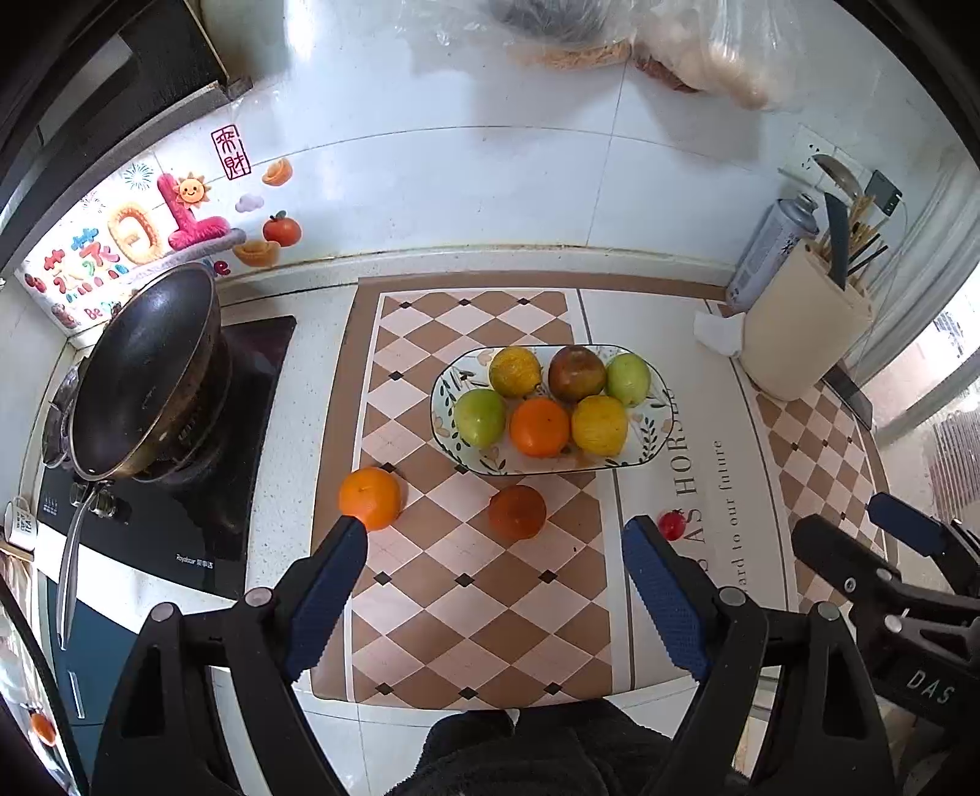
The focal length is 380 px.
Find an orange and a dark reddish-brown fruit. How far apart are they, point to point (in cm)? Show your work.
Orange: at (369, 498), depth ~ 33.7 cm
Dark reddish-brown fruit: at (516, 511), depth ~ 33.1 cm
Difference across the image ~ 13.9 cm
Depth difference = 33.7 - 33.1 = 0.6 cm
Total distance = sqrt(difference across the image**2 + depth difference**2) = sqrt(13.9**2 + 0.6**2) = 13.9 cm
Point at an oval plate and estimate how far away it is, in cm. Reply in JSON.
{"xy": [652, 453], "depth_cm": 38.3}
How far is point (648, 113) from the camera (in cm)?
30.7
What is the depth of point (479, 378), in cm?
44.2
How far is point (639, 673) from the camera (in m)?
0.300
